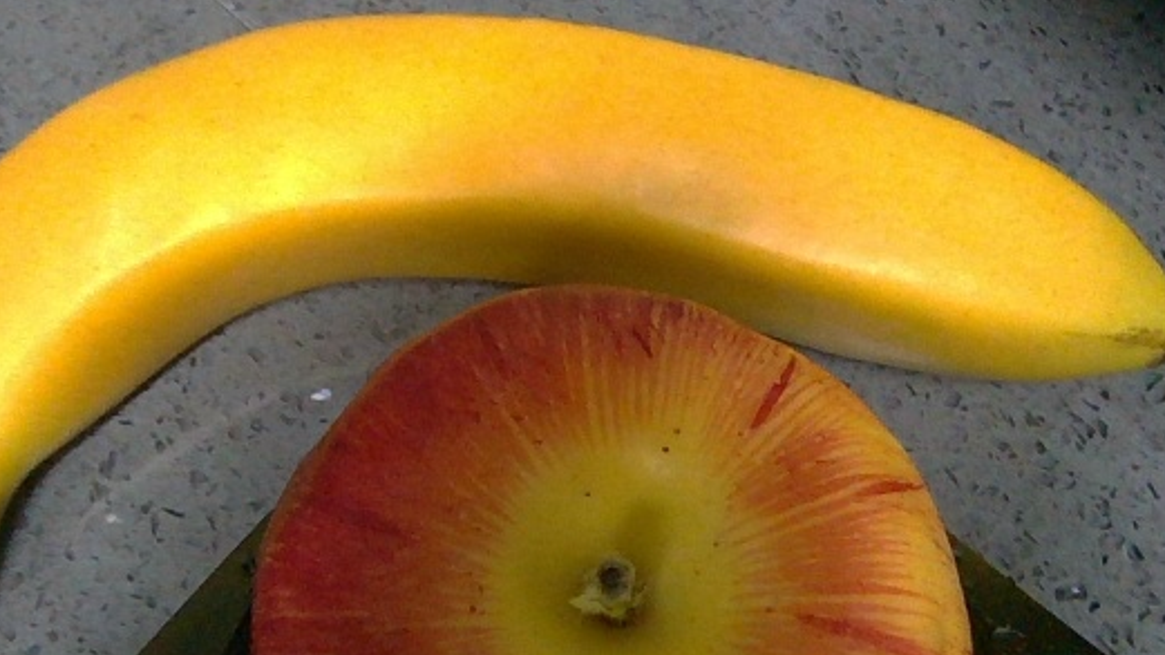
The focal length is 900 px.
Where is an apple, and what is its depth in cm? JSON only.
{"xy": [609, 584], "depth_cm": 6.9}
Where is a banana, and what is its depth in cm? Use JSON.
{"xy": [276, 162], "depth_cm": 12.8}
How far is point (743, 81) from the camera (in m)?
0.125
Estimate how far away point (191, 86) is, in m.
0.131
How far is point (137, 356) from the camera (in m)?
0.137
